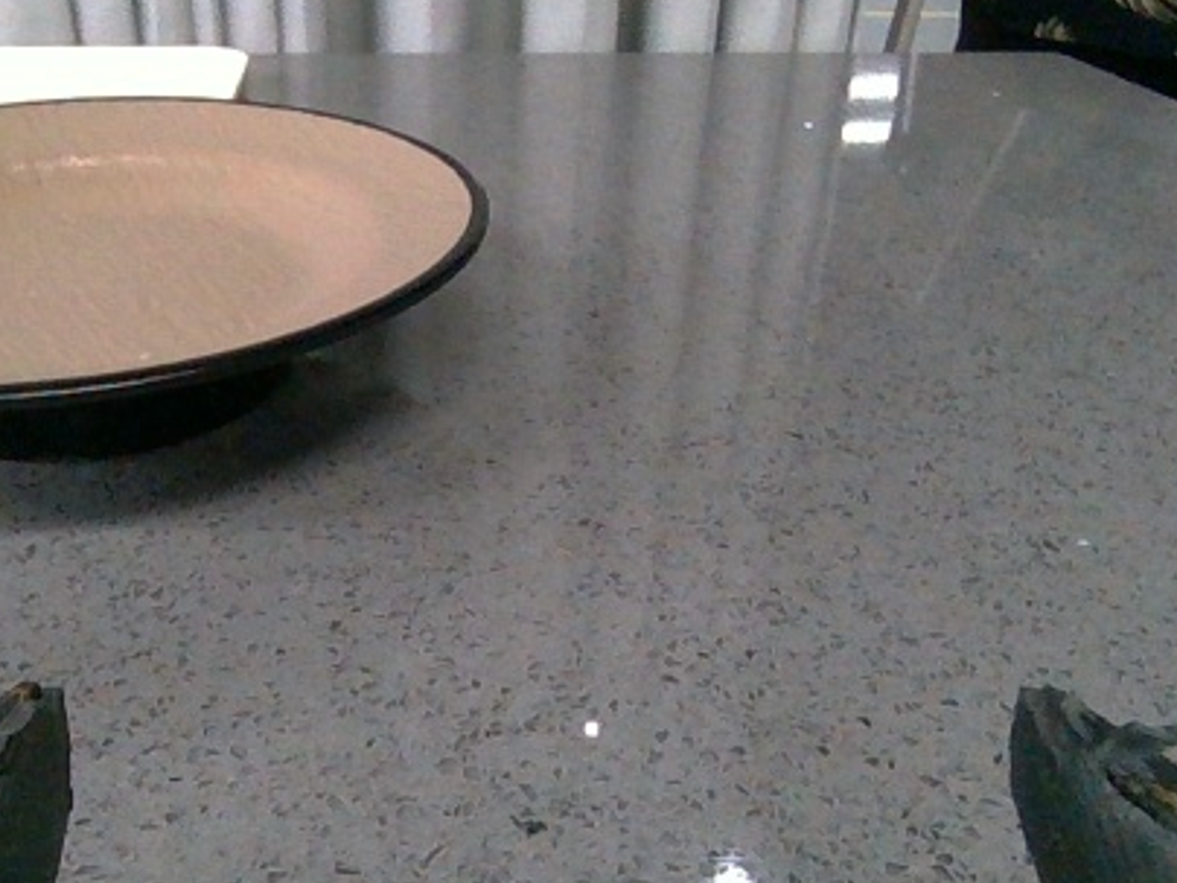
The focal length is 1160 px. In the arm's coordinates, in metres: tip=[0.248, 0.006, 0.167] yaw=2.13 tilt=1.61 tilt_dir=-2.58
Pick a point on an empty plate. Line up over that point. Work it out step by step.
Empty plate: at (45, 257)
Spot straight below the gripper: below the picture
Error right in the picture: about -0.129 m
Error up in the picture: about 0.274 m
Picture right, in the arm's axes = (cos(yaw), sin(yaw)) = (cos(2.13), sin(2.13)) = (-0.531, 0.848)
Picture up, in the arm's axes = (-sin(yaw), cos(yaw)) = (-0.848, -0.531)
Move = error right * picture right + error up * picture up = -0.129 * (-0.531, 0.848) + 0.274 * (-0.848, -0.531) = (-0.164, -0.255) m
Goal = tip + move = (0.248, 0.006) + (-0.164, -0.255) = (0.084, -0.249) m
Distance to move = sqrt((-0.164)^2 + (-0.255)^2) = 0.303 m
Lined up already (within 0.02 m)? 0.303 >= 0.02, so no
